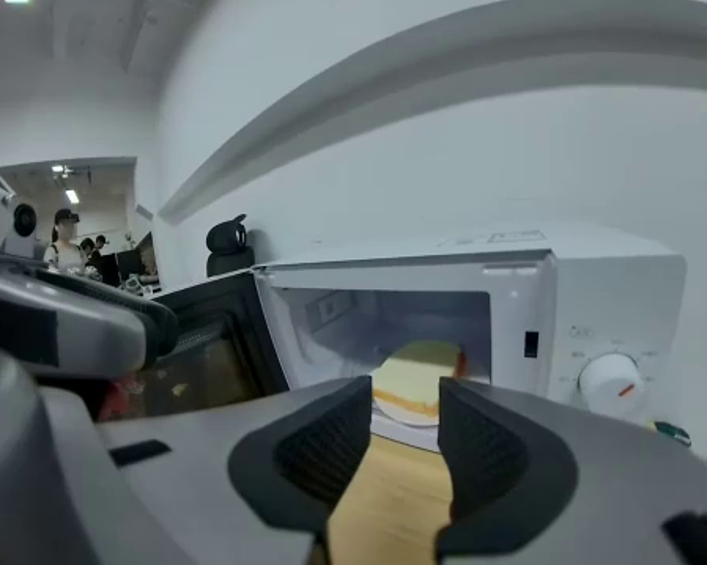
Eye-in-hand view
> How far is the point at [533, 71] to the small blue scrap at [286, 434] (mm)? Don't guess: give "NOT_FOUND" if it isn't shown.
NOT_FOUND
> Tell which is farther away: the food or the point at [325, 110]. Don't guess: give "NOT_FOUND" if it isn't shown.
the point at [325, 110]
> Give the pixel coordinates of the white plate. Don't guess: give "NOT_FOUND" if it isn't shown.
[402, 414]
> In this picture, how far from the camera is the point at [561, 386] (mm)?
112 millimetres
